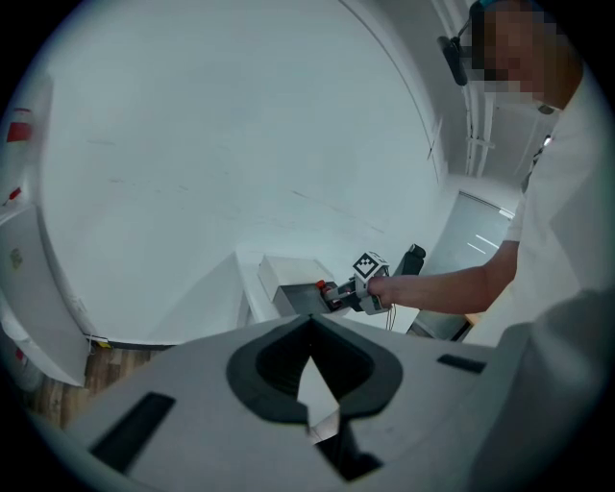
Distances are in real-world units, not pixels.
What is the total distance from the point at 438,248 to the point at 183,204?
10.165 feet

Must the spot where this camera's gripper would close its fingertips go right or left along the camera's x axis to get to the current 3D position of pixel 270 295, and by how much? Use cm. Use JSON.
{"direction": "left", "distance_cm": 11.7}

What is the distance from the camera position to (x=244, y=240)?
1.852ft

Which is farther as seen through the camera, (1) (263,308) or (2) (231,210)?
(2) (231,210)

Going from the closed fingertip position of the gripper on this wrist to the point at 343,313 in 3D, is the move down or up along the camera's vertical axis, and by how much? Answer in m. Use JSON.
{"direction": "down", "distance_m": 0.166}

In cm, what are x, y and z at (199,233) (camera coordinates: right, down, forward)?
(-39.2, -4.2, 45.2)

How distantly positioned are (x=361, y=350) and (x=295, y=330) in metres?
0.044

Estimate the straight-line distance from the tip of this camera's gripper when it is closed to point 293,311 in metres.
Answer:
0.252

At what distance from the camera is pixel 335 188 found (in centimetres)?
69.7

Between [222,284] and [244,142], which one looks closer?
[244,142]

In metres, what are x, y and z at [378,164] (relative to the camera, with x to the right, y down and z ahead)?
(0.434, -0.501, 0.779)

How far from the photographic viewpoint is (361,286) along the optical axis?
1.158 ft

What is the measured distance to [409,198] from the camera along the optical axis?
4.027ft

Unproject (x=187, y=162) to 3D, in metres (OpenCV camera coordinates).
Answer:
(-0.369, -0.255, 0.334)

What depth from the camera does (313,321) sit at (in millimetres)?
99

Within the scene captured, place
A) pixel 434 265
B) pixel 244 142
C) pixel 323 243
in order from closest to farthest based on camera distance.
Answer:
1. pixel 244 142
2. pixel 323 243
3. pixel 434 265

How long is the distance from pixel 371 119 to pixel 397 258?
1.690 metres

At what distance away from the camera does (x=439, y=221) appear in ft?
6.649

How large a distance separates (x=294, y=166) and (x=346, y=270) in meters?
0.644

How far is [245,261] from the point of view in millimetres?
523

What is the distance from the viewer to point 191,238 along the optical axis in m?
0.442

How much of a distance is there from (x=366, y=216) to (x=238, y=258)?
82.8cm

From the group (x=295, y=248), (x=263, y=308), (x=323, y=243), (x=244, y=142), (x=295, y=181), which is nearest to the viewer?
(x=263, y=308)

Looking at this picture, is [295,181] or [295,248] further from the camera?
[295,248]

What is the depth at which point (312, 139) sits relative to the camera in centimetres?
51.7

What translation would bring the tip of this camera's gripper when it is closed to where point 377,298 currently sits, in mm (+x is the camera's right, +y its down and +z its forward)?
(170, 83, 230)

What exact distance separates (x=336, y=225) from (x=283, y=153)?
47.8cm
